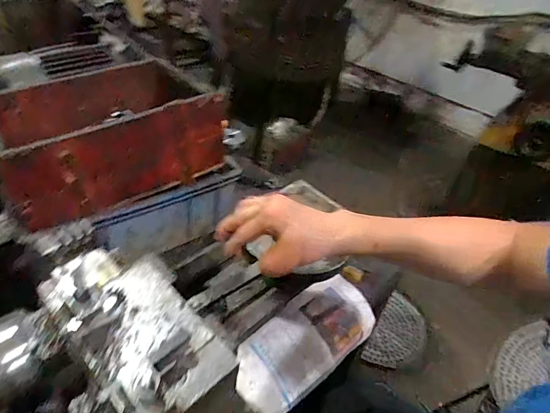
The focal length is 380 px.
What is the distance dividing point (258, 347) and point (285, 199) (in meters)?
0.28

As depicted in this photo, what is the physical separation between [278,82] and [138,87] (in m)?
0.84

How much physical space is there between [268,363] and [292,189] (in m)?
0.43

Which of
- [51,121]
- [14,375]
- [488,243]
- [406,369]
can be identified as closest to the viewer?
[14,375]

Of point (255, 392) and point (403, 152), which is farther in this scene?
point (403, 152)

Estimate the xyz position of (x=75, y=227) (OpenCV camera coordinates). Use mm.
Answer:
(-281, 30, 529)

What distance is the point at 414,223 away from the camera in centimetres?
43.5

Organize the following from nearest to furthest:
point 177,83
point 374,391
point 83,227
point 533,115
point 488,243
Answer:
point 488,243
point 83,227
point 374,391
point 177,83
point 533,115

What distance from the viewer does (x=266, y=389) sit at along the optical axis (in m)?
0.56

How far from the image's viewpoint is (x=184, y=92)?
2.659 ft

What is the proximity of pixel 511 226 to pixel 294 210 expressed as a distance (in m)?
0.23

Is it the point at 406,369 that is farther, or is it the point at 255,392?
the point at 406,369

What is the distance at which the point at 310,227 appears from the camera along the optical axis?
1.308ft

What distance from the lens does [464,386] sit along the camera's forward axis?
53.28 inches

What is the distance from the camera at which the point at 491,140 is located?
5.845 feet

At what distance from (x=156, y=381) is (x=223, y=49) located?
4.378 ft

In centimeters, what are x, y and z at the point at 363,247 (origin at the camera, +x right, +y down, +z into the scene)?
(9.2, 4.3, 40.9)

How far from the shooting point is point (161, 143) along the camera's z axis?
62.4 centimetres

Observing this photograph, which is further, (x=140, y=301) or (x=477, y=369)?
(x=477, y=369)

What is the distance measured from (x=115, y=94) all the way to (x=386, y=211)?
6.395ft

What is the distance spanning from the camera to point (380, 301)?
836 mm

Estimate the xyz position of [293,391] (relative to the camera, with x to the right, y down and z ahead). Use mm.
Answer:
(27, 270, 575)

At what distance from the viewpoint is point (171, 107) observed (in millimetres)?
590
